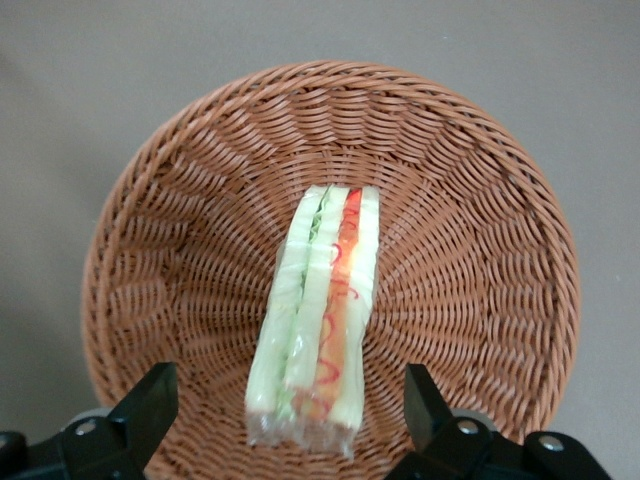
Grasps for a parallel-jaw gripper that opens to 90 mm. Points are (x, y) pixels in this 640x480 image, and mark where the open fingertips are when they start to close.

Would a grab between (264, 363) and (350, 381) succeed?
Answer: No

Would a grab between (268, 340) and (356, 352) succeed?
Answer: No

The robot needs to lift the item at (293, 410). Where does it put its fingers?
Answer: [[240, 333], [384, 359]]

